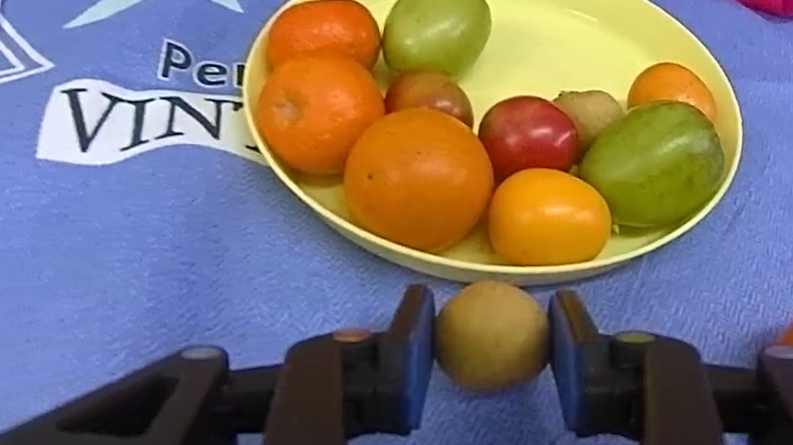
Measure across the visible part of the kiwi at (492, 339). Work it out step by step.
Real span ≈ 2.3 cm
Endpoints: (492, 281), (492, 391)
Apparent span = 391 - 281 = 110 px
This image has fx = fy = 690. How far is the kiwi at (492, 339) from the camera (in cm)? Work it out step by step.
Distance from the camera = focal length * real span / apparent span = 690 * 2.3 / 110 = 14.4 cm
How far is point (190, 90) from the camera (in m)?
0.232
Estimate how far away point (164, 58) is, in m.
0.243
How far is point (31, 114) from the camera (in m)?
0.207
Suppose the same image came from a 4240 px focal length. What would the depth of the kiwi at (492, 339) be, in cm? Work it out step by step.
Distance from the camera = focal length * real span / apparent span = 4240 * 2.3 / 110 = 88.7 cm
